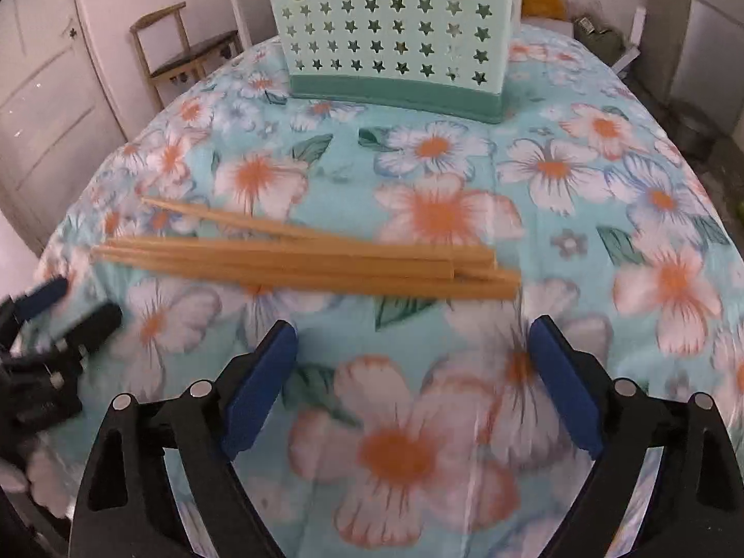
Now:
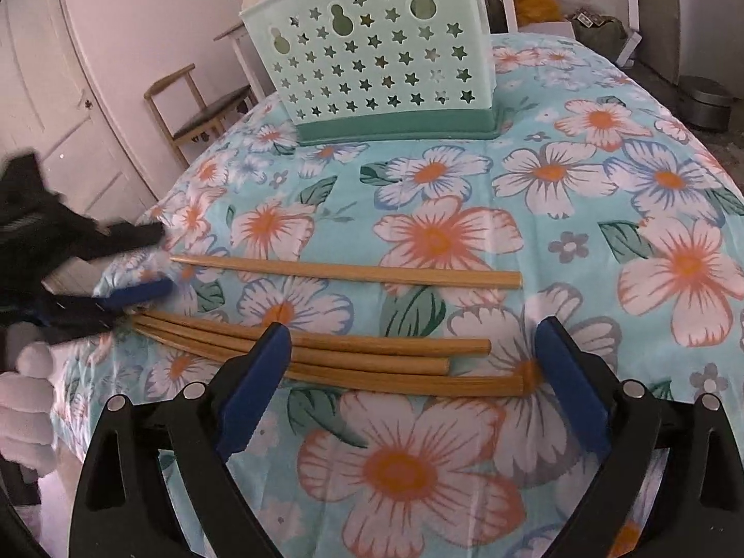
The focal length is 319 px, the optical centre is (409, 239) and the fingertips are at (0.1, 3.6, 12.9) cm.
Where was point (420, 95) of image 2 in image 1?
[431, 67]
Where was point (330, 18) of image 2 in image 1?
out of view
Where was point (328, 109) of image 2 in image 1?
[330, 65]
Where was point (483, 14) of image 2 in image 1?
[516, 2]
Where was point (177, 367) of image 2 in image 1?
[148, 327]
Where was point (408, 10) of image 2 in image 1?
out of view
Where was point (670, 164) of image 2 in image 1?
[664, 185]
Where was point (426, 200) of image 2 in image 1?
[428, 173]
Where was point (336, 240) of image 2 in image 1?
[331, 201]
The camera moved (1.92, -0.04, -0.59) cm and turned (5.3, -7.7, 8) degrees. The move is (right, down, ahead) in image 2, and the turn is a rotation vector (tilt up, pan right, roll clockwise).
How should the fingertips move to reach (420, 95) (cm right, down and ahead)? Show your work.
In image 1: (431, 67)
Lens distortion: large, but it mostly cancels out here
Without the rotation = (431, 67) rotated by (-5.3, 7.7, -8) degrees = (451, 97)
Shift in x = 451 - 420 = 31 px
Pixels from centre = 451 - 409 = 42 px
Depth = (focal length × move right - pixels from centre × move ahead) / shift = (319 × 1.92 - 42 × (-0.59)) / 31 = (612.48 - (-24.78)) / 31 = 637.26 / 31 = 20.6 cm
Right of the camera ≈ 0.7 cm
Down from the camera ≈ -9.9 cm
From the fingertips = (right, down, depth) - fingertips = (0.7, -9.9, 20.6) - (0.1, 3.6, 12.9) = (0.6, -13.5, 7.7) cm
Between the fingers? no
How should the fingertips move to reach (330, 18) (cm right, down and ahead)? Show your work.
In image 1: out of view, so can't triangulate
Depth ≈ 17.4 cm
Right of the camera ≈ -5.4 cm
Down from the camera ≈ -15.1 cm
From the fingertips = (right, down, depth) - fingertips = (-5.4, -15.1, 17.4) - (0.1, 3.6, 12.9) = (-5.5, -18.7, 4.5) cm
Between the fingers? no
